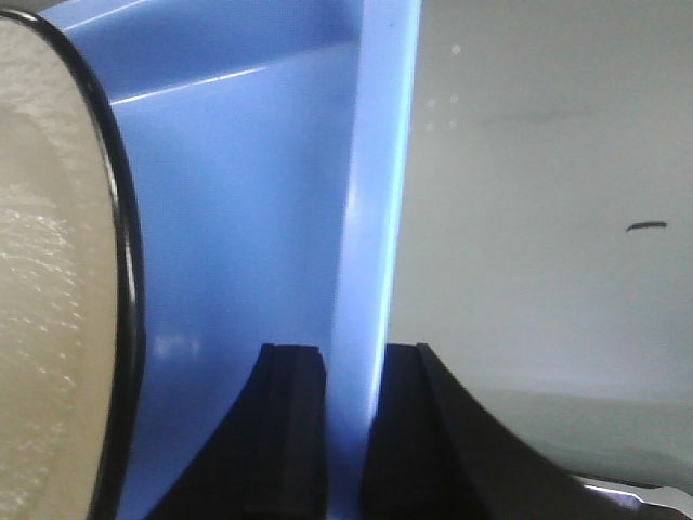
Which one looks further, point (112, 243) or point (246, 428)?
point (112, 243)

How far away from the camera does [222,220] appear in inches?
7.40

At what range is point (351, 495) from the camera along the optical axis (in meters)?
0.088

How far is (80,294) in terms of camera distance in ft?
0.490

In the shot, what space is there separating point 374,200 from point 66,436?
0.102m

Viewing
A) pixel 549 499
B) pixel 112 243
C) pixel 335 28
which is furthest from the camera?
pixel 335 28

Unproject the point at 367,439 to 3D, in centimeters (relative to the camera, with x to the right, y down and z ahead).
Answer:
(0.3, 3.2, 8.8)

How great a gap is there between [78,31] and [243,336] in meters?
0.121

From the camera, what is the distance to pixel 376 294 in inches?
4.35

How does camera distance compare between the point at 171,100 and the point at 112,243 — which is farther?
the point at 171,100

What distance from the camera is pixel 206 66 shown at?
0.193m

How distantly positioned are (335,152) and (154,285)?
81 millimetres

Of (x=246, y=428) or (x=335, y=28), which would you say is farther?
(x=335, y=28)

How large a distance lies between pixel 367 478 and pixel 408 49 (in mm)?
88

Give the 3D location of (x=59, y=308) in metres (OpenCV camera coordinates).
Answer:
(-0.083, 0.019, 0.156)

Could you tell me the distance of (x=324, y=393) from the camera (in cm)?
9.5

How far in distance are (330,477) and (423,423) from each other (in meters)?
0.019

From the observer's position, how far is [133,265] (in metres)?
0.104

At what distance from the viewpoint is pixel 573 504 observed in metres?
0.061

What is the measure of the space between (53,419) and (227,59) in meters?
0.126

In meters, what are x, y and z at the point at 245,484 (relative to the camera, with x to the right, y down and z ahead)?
(-0.012, 0.029, 0.065)

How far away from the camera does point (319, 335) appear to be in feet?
0.552

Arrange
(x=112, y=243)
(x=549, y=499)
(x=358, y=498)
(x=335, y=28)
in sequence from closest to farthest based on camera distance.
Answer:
(x=549, y=499) < (x=358, y=498) < (x=112, y=243) < (x=335, y=28)
